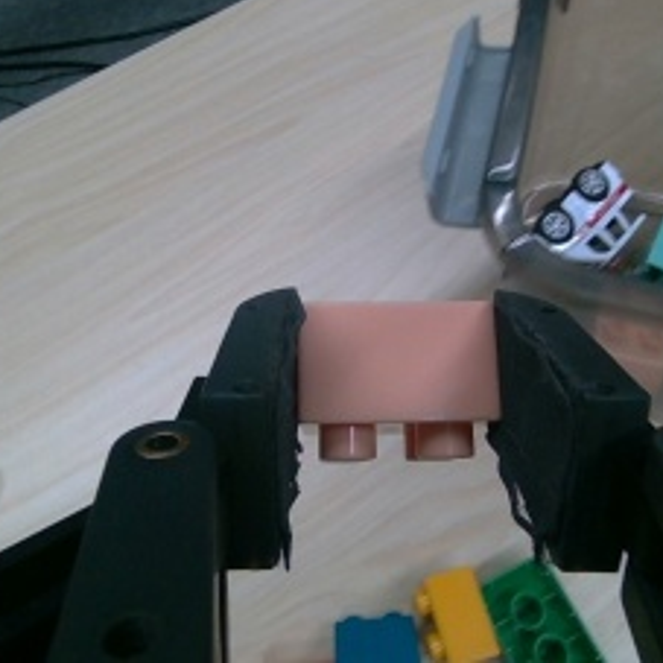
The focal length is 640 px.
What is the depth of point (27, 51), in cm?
135.3
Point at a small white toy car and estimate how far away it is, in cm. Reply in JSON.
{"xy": [585, 226], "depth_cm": 28.6}
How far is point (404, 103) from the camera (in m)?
0.382
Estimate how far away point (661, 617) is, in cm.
6.7
